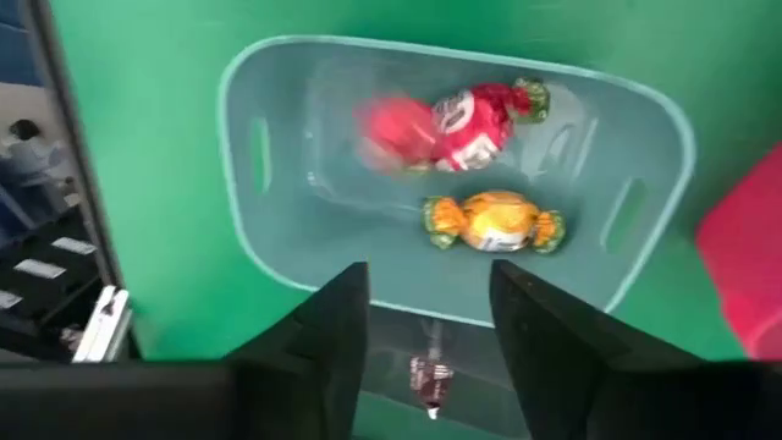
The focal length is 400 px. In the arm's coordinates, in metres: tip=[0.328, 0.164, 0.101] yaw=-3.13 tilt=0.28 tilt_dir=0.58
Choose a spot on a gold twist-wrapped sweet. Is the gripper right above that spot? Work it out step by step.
Gold twist-wrapped sweet: pixel (494, 220)
Where the gripper would land: (456, 176)
Offset right in the image ~ 0.019 m
Offset up in the image ~ -0.019 m
Image right, in the arm's axes = (cos(yaw), sin(yaw)) = (cos(-3.13), sin(-3.13)) = (-1.000, -0.012)
Image up, in the arm's axes = (-sin(yaw), cos(yaw)) = (0.012, -1.000)
Move = offset right * image right + offset up * image up = 0.019 * (-1.000, -0.012) + (-0.019) * (0.012, -1.000) = (-0.019, 0.019) m
Goal = tip + move = (0.328, 0.164) + (-0.019, 0.019) = (0.309, 0.183) m
Length of the move = sqrt((-0.019)**2 + 0.019**2) = 0.027 m
Lined up (within 0.02 m)? 0.027 >= 0.02, so no
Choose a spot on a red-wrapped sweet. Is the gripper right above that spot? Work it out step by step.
Red-wrapped sweet: pixel (455, 120)
Where the gripper would land: (456, 176)
Offset right in the image ~ -0.003 m
Offset up in the image ~ 0.025 m
Image right, in the arm's axes = (cos(yaw), sin(yaw)) = (cos(-3.13), sin(-3.13)) = (-1.000, -0.012)
Image up, in the arm's axes = (-sin(yaw), cos(yaw)) = (0.012, -1.000)
Move = offset right * image right + offset up * image up = -0.003 * (-1.000, -0.012) + 0.025 * (0.012, -1.000) = (0.003, -0.025) m
Goal = tip + move = (0.328, 0.164) + (0.003, -0.025) = (0.331, 0.139) m
Length of the move = sqrt(0.003**2 + (-0.025)**2) = 0.025 m
Lined up (within 0.02 m)? 0.025 >= 0.02, so no
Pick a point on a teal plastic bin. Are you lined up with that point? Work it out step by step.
Teal plastic bin: pixel (293, 86)
Where the gripper would land: (456, 176)
Offset right in the image ~ -0.073 m
Offset up in the image ~ 0.036 m
Image right, in the arm's axes = (cos(yaw), sin(yaw)) = (cos(-3.13), sin(-3.13)) = (-1.000, -0.012)
Image up, in the arm's axes = (-sin(yaw), cos(yaw)) = (0.012, -1.000)
Move = offset right * image right + offset up * image up = -0.073 * (-1.000, -0.012) + 0.036 * (0.012, -1.000) = (0.073, -0.035) m
Goal = tip + move = (0.328, 0.164) + (0.073, -0.035) = (0.401, 0.129) m
Length of the move = sqrt(0.073**2 + (-0.035)**2) = 0.081 m
Lined up (within 0.02 m)? 0.081 >= 0.02, so no
